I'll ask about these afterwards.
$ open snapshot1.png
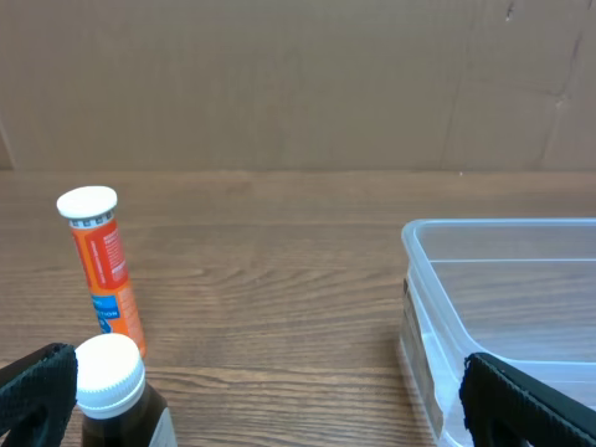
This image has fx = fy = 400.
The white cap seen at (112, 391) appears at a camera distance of 155 millimeters.
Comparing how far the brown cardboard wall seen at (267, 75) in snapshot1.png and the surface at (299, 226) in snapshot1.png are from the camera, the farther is the brown cardboard wall seen at (267, 75) in snapshot1.png.
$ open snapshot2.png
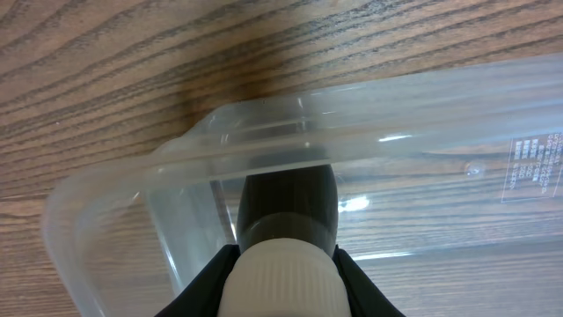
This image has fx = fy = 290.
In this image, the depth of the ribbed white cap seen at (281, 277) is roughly 65 millimeters.
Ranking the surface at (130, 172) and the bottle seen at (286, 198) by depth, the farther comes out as the surface at (130, 172).
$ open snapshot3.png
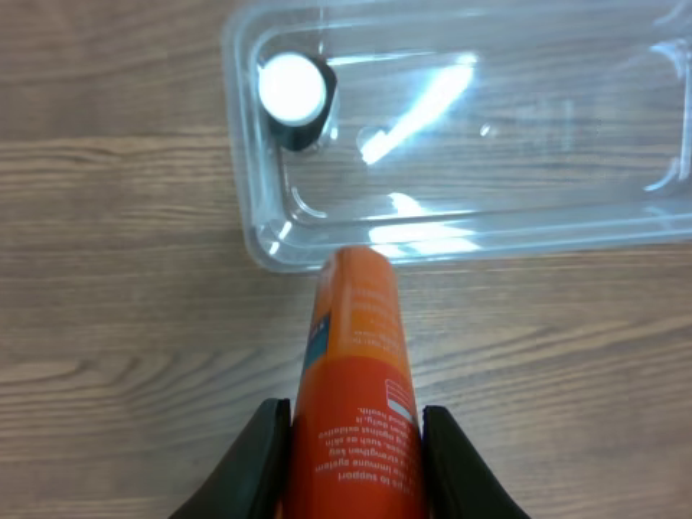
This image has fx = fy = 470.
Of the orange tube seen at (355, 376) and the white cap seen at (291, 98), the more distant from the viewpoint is the white cap.
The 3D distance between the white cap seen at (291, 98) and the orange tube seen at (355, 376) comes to 155 millimeters.
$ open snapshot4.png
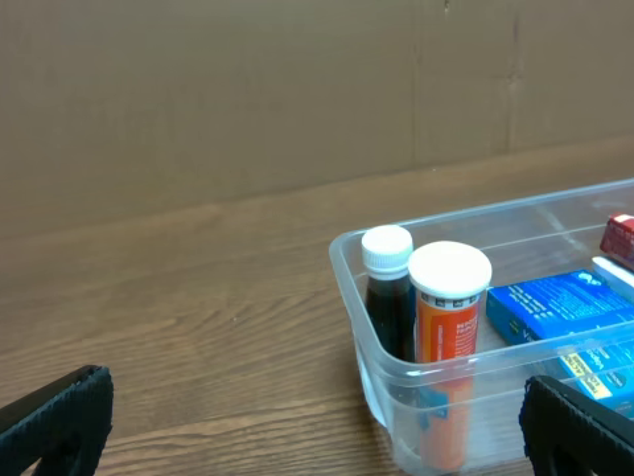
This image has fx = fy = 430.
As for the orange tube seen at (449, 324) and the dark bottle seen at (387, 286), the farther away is the dark bottle.
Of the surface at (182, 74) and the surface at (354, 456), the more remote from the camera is the surface at (182, 74).
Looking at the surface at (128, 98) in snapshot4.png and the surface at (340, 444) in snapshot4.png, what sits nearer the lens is the surface at (340, 444) in snapshot4.png.
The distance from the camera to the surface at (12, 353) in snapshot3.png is 350 millimeters.
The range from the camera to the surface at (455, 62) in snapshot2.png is 142 millimeters.
